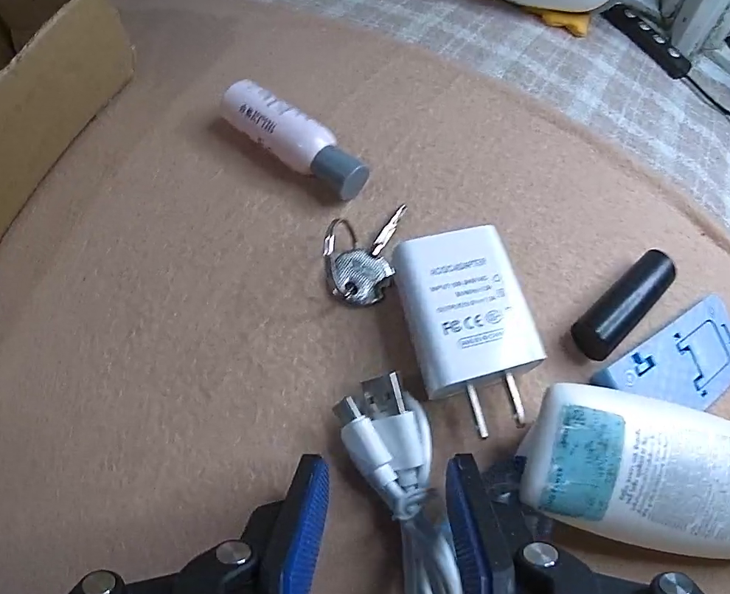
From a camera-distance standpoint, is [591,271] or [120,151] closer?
[591,271]

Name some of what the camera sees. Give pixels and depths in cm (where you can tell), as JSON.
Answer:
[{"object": "white USB cable", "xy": [406, 481]}, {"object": "grey cap", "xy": [342, 172], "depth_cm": 15.9}]

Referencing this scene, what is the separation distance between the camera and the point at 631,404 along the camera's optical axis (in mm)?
112

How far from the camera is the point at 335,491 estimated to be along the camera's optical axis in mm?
132

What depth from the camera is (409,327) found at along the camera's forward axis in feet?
0.462

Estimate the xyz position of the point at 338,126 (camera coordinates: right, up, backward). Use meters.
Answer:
(-0.012, 0.073, -0.186)

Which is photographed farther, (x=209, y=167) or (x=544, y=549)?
(x=209, y=167)

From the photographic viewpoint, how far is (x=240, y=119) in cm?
17.2

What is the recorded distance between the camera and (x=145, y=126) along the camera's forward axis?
191 mm

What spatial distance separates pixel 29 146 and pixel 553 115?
0.794 feet

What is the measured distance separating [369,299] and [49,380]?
12.9 cm

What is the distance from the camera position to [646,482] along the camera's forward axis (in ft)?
0.333

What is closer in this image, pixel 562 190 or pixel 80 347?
pixel 80 347

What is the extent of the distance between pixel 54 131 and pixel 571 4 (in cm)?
28.3

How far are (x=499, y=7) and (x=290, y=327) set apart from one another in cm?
23.6

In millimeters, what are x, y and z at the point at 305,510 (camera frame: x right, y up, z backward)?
(-13, -45, -89)

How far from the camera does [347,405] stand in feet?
0.431

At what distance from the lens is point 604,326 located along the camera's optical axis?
0.450ft
